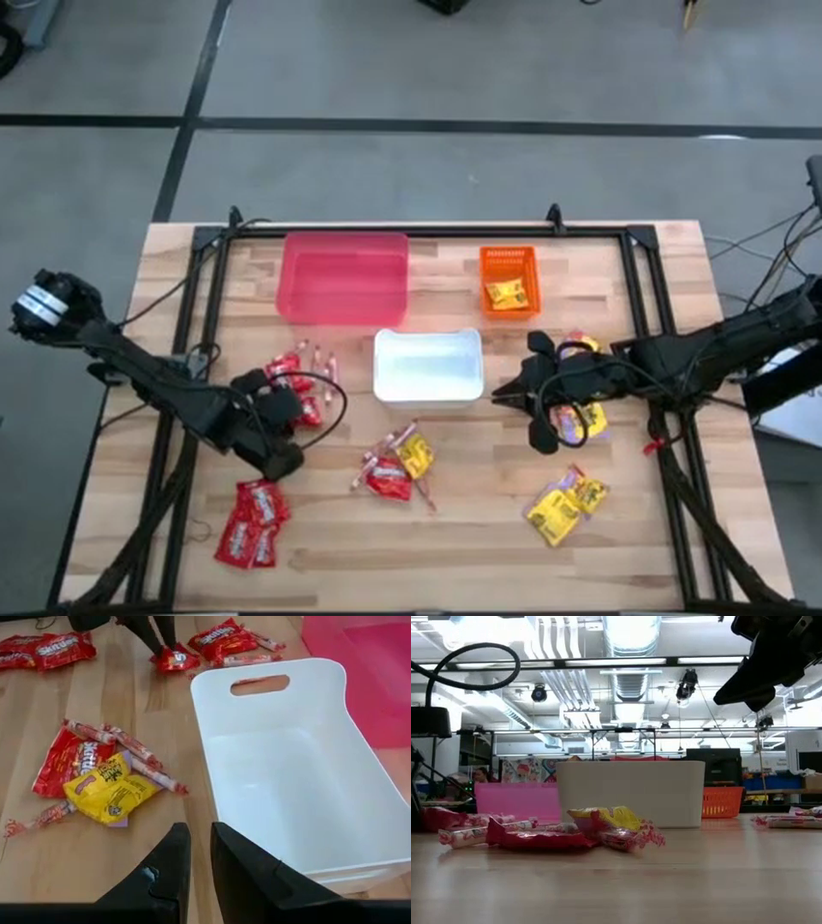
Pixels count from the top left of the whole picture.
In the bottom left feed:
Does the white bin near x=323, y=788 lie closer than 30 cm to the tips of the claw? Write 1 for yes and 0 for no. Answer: 1
